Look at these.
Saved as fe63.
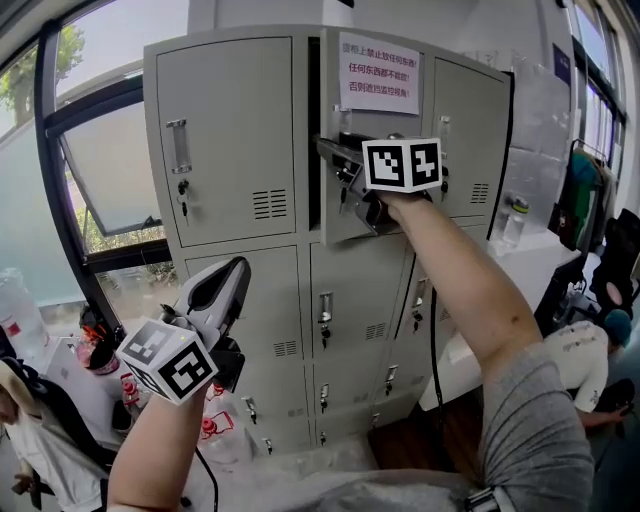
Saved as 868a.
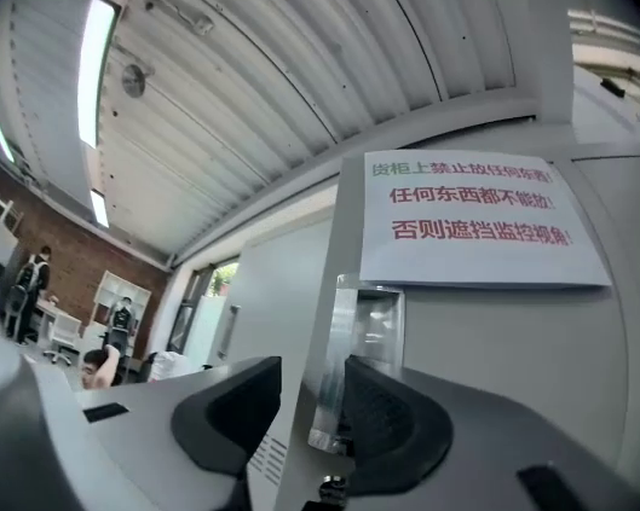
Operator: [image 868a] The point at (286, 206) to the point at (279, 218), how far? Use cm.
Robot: 15
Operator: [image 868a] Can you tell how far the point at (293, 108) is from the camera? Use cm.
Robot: 102
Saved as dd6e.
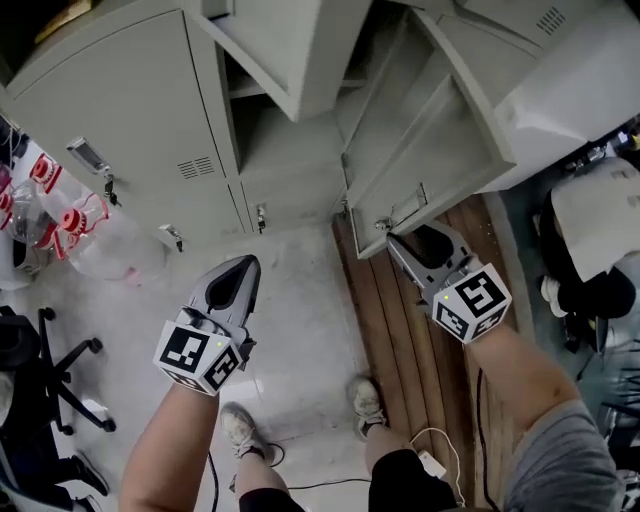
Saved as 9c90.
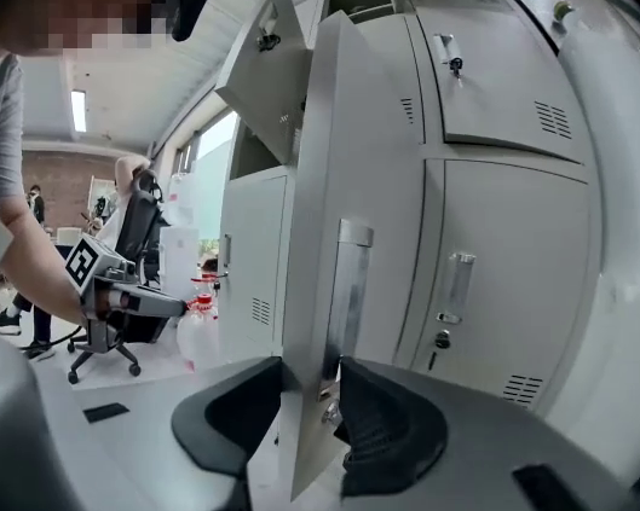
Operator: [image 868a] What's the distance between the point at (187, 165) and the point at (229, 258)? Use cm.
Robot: 137
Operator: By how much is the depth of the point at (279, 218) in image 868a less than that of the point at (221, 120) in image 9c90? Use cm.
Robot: 58
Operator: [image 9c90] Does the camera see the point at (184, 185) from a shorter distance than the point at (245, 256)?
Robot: no
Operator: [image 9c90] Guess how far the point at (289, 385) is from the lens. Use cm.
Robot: 9
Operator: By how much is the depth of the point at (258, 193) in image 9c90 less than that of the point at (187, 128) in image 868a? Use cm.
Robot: 66
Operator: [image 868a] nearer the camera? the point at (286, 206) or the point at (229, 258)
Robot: point at (286, 206)
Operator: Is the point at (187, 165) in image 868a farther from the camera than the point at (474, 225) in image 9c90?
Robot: yes
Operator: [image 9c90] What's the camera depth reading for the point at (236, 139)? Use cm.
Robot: 54
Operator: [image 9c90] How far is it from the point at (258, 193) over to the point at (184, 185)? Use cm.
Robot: 136
